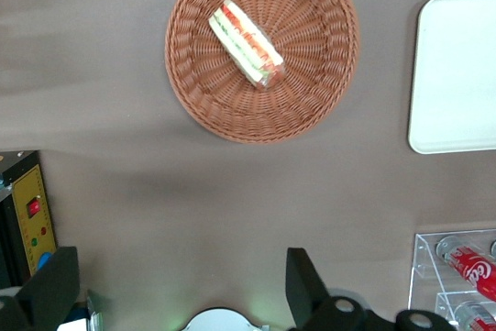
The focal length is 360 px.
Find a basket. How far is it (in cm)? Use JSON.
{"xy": [305, 40], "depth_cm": 57.5}
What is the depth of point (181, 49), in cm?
55.6
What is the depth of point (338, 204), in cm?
66.9
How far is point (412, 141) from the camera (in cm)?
62.8
